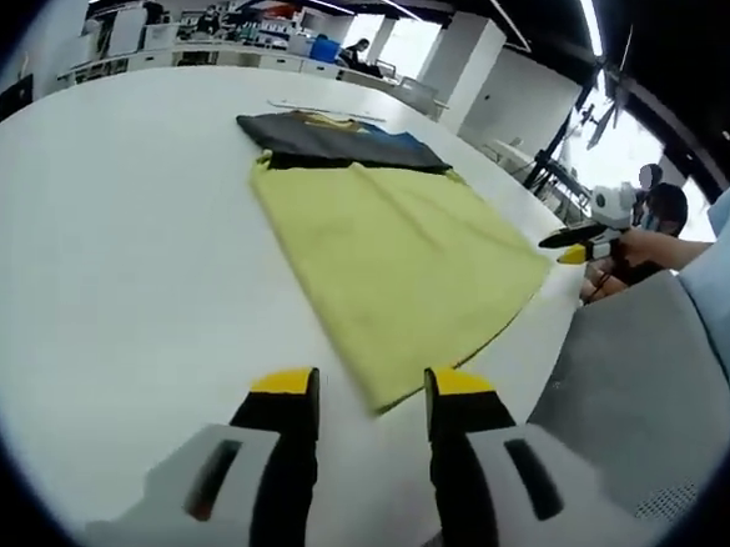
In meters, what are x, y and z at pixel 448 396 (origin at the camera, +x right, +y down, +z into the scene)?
(0.031, 0.047, 0.089)

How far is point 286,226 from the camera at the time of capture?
0.646ft

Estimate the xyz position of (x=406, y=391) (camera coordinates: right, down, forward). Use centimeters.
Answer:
(2.4, 6.9, 14.2)

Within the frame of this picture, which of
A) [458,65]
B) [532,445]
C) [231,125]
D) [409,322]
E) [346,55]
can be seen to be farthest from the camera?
[458,65]

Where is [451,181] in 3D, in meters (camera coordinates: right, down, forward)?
(0.146, -0.154, 0.410)

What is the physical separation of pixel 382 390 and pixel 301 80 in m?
0.930

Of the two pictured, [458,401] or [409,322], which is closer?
[458,401]

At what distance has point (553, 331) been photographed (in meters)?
0.236

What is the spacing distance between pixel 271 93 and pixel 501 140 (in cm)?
492.2

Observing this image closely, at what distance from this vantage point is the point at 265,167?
0.791ft

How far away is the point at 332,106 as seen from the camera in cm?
52.2

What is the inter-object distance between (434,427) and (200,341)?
0.118m

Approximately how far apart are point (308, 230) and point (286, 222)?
0.019 metres

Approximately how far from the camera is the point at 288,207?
0.693 feet

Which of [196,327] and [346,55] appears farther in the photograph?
[346,55]

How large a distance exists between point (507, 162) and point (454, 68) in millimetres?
2468

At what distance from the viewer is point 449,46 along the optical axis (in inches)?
116.98

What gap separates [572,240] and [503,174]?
1.492 ft

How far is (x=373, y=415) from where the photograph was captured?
0.126 metres

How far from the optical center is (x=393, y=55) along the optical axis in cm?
417.5

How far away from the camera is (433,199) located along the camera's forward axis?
0.329m

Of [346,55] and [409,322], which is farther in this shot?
[346,55]

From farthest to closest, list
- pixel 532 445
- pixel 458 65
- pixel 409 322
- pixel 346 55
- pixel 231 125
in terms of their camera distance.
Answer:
1. pixel 458 65
2. pixel 346 55
3. pixel 231 125
4. pixel 409 322
5. pixel 532 445
